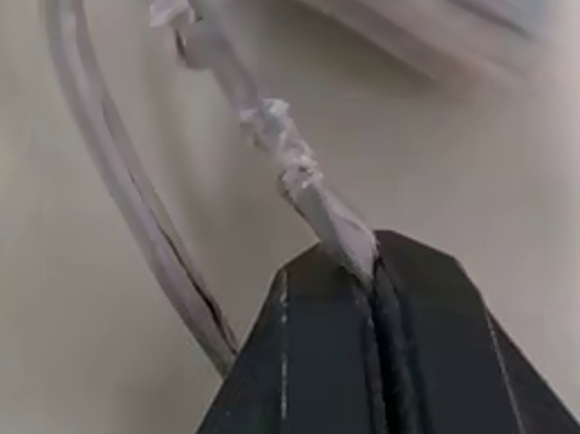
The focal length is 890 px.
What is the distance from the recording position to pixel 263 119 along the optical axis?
0.311 feet

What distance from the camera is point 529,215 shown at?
0.119 metres

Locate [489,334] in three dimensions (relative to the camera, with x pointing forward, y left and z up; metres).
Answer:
(0.072, -0.016, -0.010)

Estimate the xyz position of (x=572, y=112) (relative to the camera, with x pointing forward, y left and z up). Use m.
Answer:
(0.122, -0.039, 0.015)

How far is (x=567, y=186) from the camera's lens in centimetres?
12.1

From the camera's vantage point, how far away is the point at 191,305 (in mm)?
100

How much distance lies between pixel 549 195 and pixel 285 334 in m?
0.061

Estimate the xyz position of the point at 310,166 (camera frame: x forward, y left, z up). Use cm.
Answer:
(9.1, -0.2, 0.5)

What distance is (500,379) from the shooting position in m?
0.068

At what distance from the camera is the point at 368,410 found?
0.066 meters

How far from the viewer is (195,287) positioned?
100 millimetres

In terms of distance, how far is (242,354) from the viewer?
0.072 metres

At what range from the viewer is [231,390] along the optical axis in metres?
0.069
